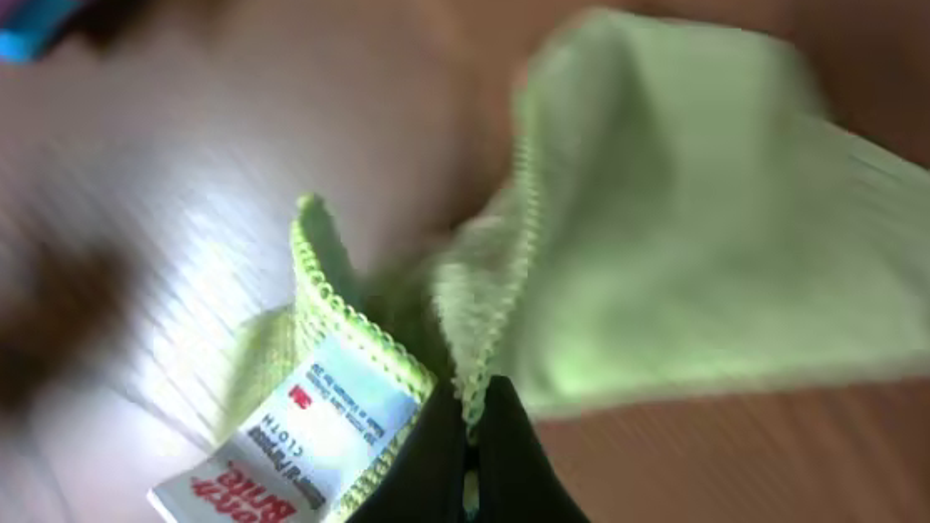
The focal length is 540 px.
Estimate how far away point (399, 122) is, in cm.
21.7
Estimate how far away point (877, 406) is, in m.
0.23
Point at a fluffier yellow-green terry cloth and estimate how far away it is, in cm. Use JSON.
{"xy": [710, 249], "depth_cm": 22.4}
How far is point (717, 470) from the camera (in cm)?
23.4
